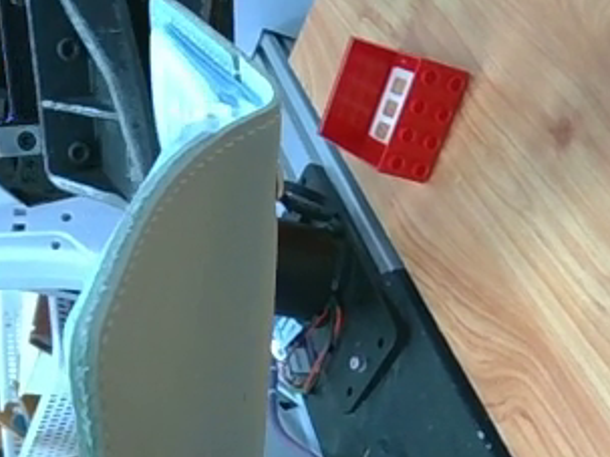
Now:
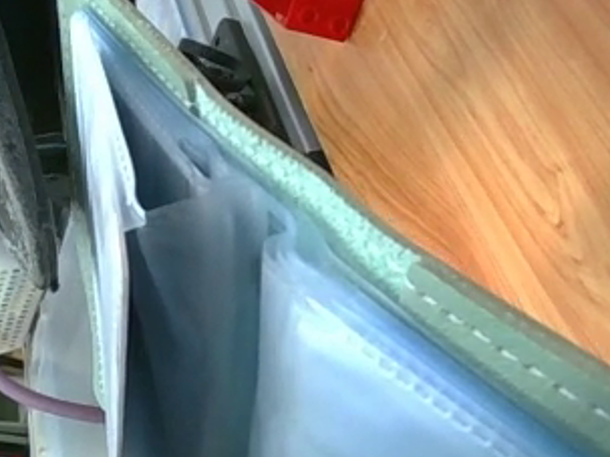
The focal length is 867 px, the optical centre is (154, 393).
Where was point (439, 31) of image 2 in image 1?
[508, 175]
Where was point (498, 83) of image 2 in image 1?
[560, 214]
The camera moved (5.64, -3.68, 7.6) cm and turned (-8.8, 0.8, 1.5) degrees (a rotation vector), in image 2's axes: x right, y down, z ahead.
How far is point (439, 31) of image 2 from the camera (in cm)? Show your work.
Same point in image 1: (508, 175)
Lens distortion: small
Without the rotation = (508, 175) rotated by (8.8, -0.8, -1.5) degrees = (505, 19)
Disparity in x = 505 - 439 = 66 px
Pixels from centre = 505 - 154 = 351 px
Depth = (focal length × move right - pixels from centre × move ahead) / disparity = (867 × 5.64 - 351 × 7.6) / 66 = (4889.88 - 2667.6) / 66 = 2222.28 / 66 = 33.7 cm
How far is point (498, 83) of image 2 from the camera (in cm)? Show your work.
Same point in image 1: (560, 214)
Lens distortion: small
Without the rotation = (560, 214) rotated by (8.8, -0.8, -1.5) degrees = (557, 60)
Disparity in x = 557 - 498 = 59 px
Pixels from centre = 557 - 154 = 403 px
Depth = (focal length × move right - pixels from centre × move ahead) / disparity = (867 × 5.64 - 403 × 7.6) / 59 = (4889.88 - 3062.8) / 59 = 1827.08 / 59 = 31.0 cm
